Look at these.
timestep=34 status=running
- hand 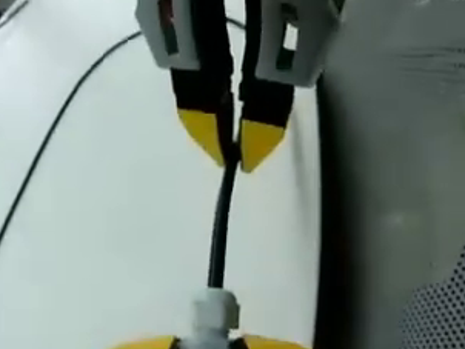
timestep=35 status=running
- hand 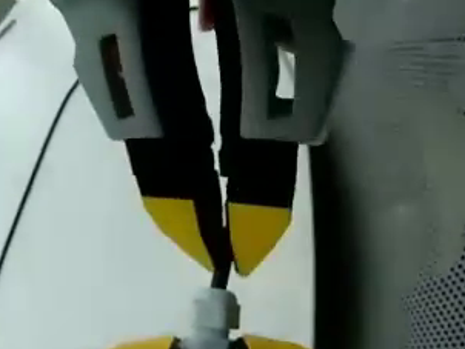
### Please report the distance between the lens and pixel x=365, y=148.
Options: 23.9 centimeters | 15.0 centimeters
23.9 centimeters

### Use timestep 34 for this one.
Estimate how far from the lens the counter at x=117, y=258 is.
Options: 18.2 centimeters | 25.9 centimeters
25.9 centimeters

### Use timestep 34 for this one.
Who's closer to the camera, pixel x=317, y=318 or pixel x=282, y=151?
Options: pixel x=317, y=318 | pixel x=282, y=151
pixel x=317, y=318

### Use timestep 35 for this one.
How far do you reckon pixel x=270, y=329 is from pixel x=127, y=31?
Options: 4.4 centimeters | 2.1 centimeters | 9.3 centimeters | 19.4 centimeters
19.4 centimeters

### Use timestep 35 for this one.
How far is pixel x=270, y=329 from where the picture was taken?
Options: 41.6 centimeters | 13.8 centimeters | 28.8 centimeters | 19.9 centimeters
19.9 centimeters

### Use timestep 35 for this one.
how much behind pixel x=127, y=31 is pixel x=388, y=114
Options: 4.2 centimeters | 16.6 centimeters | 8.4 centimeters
16.6 centimeters

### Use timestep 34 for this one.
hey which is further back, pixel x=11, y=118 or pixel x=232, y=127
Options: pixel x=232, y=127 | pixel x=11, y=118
pixel x=11, y=118

